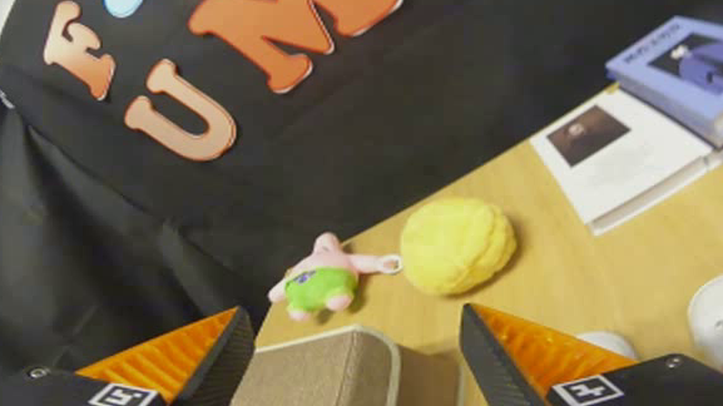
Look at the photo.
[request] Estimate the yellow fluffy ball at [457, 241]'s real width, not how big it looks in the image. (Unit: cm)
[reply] Roughly 13.7 cm
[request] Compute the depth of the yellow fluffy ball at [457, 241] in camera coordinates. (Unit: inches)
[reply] Roughly 17.5 in
